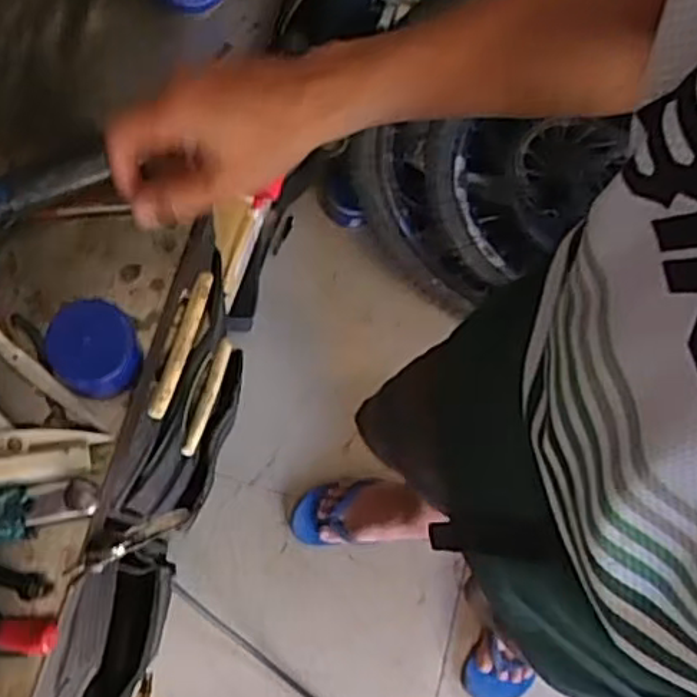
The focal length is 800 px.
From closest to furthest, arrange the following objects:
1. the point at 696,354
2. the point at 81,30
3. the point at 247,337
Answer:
the point at 696,354
the point at 81,30
the point at 247,337

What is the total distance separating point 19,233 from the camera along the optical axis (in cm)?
60.3

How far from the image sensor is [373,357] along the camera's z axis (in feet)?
4.834

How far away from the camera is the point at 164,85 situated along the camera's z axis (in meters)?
0.665

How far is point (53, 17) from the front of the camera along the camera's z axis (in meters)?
0.657

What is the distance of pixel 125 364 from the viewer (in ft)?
1.851

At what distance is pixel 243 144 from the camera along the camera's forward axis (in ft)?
1.465

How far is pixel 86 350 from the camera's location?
0.560 meters

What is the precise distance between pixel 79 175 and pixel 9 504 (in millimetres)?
251

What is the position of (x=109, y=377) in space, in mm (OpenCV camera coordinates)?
(-175, 21, 560)

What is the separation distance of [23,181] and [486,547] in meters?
0.435

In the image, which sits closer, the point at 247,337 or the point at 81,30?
the point at 81,30

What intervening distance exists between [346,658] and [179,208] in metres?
1.068

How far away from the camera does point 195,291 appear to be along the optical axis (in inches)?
27.92

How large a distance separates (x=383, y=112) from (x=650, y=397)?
223 mm

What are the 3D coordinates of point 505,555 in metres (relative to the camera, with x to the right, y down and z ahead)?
(0.096, 0.133, 0.539)

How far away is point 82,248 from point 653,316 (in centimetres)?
43.1

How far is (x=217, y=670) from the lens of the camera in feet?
4.234

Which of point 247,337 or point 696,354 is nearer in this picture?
point 696,354

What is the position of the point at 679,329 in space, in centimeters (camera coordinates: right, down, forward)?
(11.7, -0.7, 31.4)

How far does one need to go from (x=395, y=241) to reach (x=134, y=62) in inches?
33.64

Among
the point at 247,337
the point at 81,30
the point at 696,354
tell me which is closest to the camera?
the point at 696,354
